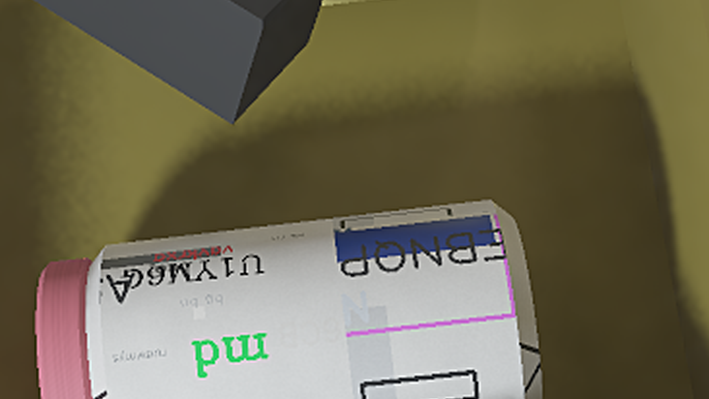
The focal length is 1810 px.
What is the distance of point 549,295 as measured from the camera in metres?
0.604

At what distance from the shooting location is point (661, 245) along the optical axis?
609 millimetres

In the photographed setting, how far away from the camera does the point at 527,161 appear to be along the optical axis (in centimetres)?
62.0

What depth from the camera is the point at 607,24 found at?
0.636 metres
